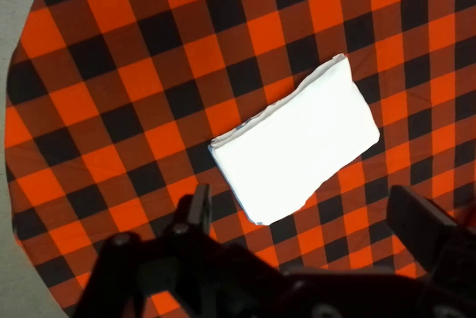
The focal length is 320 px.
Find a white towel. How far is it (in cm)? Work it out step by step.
Position in the image: (282, 153)
Opposite edges: (233, 190), (363, 99)
Size in pixels = √((363 - 233)² + (190 - 99)²) = 159 px
Physical size ≈ 21.8 cm
Depth = focal length · physical size / size in pixels = 320 · 21.8 / 159 = 43.9 cm
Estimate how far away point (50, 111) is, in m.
0.371
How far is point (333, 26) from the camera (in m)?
0.409
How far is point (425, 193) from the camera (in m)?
0.540
